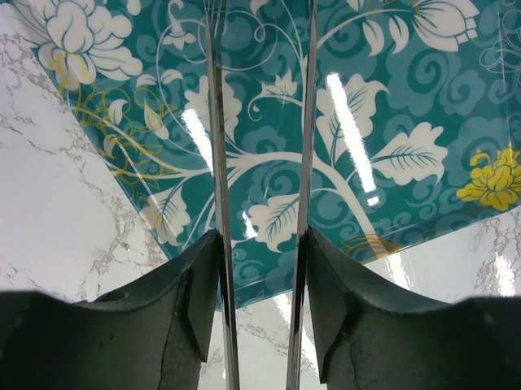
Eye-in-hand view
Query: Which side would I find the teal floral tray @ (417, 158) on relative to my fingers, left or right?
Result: Right
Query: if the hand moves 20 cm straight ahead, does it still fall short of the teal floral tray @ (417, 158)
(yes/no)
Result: No
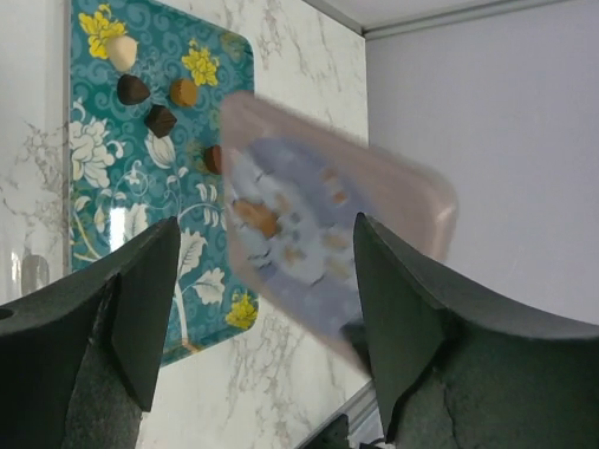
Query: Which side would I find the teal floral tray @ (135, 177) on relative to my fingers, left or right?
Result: Left
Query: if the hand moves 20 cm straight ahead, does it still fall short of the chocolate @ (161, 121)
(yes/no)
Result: Yes
